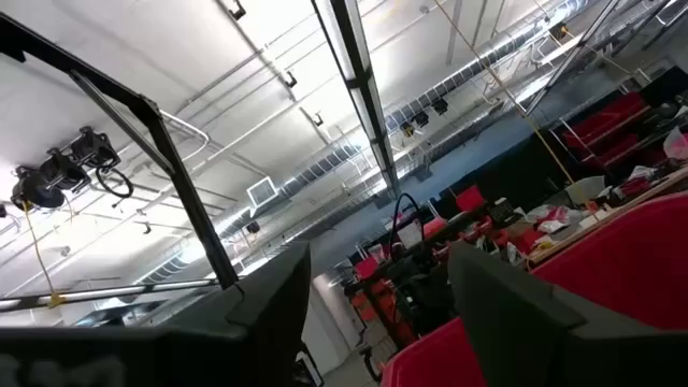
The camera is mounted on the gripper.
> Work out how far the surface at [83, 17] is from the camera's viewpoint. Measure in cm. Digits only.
180.3
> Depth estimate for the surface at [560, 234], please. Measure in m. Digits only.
2.209
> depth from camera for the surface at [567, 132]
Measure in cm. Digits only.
444.4
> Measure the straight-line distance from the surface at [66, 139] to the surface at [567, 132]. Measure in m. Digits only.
5.210
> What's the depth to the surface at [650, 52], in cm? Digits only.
472.7
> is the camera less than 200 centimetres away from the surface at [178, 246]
no
